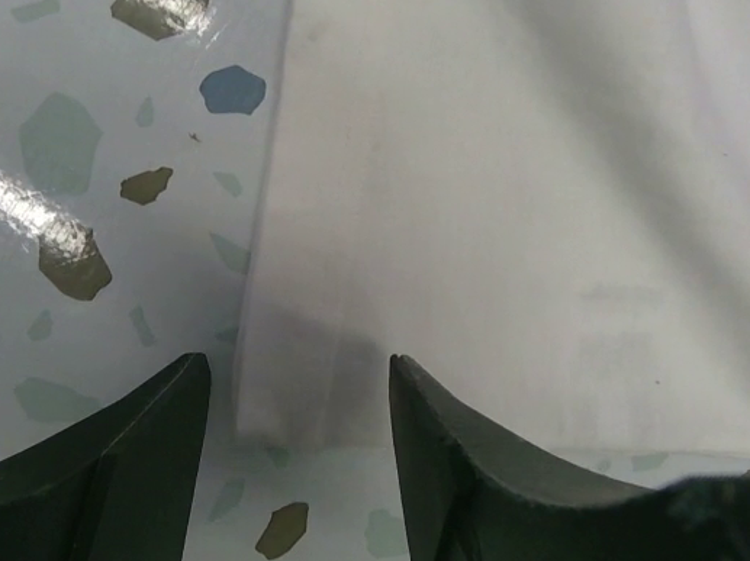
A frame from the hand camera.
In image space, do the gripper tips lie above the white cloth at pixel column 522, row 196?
No.
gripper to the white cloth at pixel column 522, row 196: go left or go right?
Right.
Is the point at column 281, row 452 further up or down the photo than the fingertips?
Down.
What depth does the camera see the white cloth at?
About 16.0 cm.
